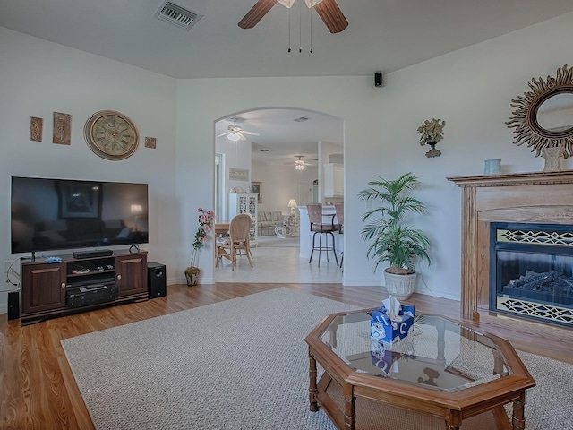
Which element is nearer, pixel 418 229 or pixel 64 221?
pixel 64 221

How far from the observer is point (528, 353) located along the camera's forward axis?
2402mm

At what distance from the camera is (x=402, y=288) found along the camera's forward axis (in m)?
3.81

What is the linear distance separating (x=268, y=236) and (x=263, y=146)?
11.7 feet

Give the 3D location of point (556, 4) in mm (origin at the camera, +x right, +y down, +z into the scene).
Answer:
(2467, -1919, 2869)

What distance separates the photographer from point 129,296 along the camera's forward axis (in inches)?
143

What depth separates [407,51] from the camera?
3779mm

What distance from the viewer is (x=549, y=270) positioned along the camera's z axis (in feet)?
9.30

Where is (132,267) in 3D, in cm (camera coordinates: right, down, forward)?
(-180, 61, 368)

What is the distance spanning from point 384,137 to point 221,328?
3.35 metres

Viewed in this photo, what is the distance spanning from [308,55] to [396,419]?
375 centimetres

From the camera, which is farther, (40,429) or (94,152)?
(94,152)

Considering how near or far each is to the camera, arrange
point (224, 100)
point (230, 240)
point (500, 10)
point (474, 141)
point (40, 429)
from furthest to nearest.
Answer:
point (230, 240) > point (224, 100) > point (474, 141) > point (500, 10) > point (40, 429)

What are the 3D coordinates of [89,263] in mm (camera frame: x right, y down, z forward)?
(-2174, 537, 3457)

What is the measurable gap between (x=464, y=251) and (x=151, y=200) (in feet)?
12.8

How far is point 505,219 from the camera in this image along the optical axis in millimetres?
2979

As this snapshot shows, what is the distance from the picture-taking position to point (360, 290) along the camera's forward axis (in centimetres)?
423

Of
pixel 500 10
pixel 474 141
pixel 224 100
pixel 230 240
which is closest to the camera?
pixel 500 10

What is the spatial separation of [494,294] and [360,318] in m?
1.80

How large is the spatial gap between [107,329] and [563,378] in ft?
11.4

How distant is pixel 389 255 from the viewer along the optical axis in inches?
157

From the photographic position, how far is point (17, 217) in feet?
9.92
